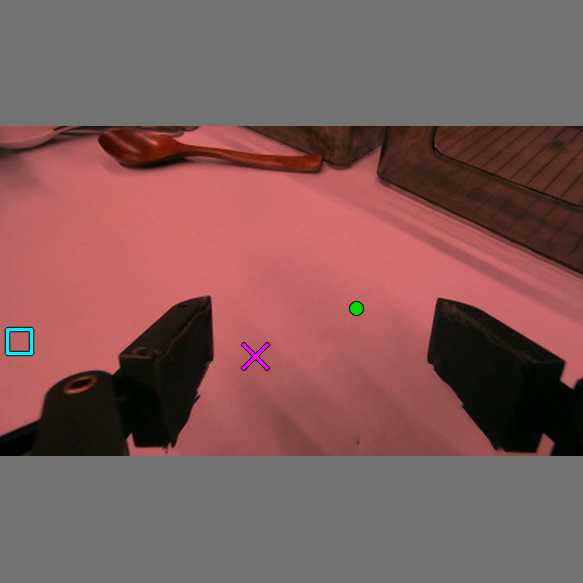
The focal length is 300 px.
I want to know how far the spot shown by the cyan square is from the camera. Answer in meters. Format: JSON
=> {"value_m": 0.145}
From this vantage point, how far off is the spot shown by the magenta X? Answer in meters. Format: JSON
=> {"value_m": 0.132}
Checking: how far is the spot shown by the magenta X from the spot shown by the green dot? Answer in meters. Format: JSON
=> {"value_m": 0.053}
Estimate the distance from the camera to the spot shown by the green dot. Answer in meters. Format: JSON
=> {"value_m": 0.145}
